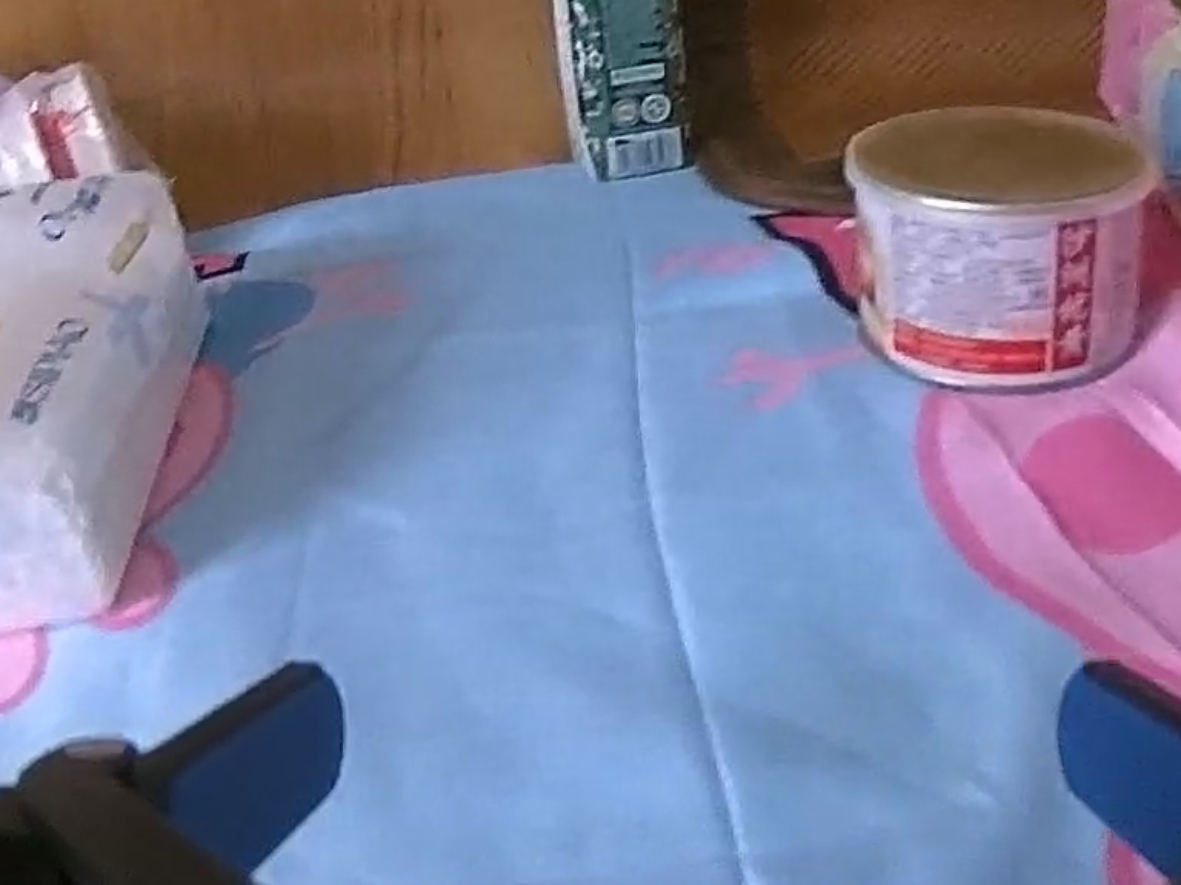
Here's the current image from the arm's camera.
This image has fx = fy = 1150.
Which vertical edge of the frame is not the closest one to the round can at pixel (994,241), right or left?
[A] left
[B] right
A
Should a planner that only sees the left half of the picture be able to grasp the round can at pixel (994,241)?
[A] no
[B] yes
A
